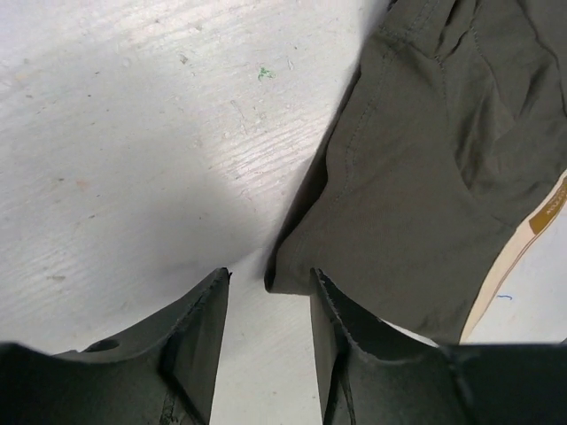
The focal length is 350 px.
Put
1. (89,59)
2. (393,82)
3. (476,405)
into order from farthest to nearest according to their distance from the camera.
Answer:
1. (393,82)
2. (89,59)
3. (476,405)

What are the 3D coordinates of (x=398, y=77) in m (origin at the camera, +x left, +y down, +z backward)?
(-0.054, -0.068, -0.170)

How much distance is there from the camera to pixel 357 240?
0.643ft

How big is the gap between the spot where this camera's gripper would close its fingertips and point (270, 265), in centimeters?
3.0

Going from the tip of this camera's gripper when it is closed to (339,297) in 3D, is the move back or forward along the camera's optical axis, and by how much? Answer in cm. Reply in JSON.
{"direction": "back", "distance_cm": 4.1}

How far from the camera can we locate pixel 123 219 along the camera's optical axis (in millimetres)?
139

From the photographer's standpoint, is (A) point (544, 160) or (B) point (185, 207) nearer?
(B) point (185, 207)

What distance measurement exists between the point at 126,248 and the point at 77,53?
0.074 metres

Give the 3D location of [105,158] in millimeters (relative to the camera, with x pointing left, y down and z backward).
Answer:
(69, -22, -129)

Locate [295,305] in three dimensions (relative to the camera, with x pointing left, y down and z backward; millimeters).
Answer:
(-3, 51, -194)

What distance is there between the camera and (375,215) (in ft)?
0.641

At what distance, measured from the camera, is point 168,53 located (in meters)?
0.126

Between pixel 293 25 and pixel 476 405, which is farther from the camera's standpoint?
pixel 293 25

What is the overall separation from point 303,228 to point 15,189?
0.389 feet

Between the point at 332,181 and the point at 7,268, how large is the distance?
140 mm

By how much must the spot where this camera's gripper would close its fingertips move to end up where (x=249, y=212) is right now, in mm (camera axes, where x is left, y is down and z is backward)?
(11, -26, -14)

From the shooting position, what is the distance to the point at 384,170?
0.187 metres

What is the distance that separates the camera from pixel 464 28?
0.585ft

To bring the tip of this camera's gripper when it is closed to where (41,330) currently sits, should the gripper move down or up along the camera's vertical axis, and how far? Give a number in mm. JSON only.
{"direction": "down", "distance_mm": 23}

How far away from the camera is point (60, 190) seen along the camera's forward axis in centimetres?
12.6

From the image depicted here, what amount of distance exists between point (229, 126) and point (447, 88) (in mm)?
123

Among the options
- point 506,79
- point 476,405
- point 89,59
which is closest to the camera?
point 476,405

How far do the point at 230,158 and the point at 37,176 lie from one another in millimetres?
71

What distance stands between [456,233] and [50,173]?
229 mm

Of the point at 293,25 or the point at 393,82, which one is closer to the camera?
the point at 293,25

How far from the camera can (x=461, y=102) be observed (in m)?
0.194

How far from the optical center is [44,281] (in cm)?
13.4
